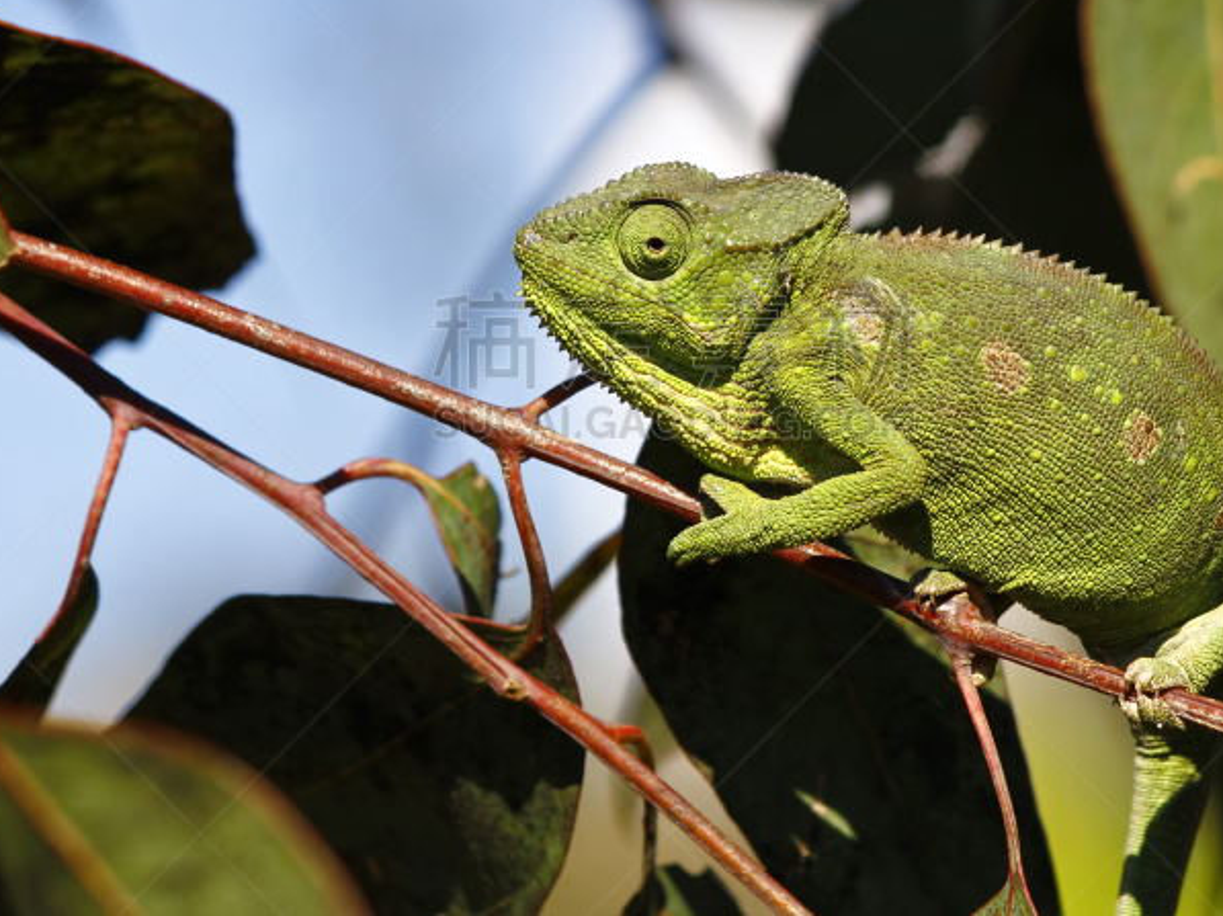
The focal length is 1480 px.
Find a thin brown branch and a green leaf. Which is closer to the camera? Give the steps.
Thin brown branch: at (992, 759), depth ≈ 15.3 cm
Green leaf: at (822, 728), depth ≈ 18.6 cm
Comparison: 15.3 < 18.6
Answer: thin brown branch
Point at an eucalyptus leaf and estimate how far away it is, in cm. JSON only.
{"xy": [85, 158], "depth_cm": 18.6}
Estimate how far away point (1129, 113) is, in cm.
23.5
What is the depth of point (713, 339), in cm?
18.1
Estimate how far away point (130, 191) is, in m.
0.192
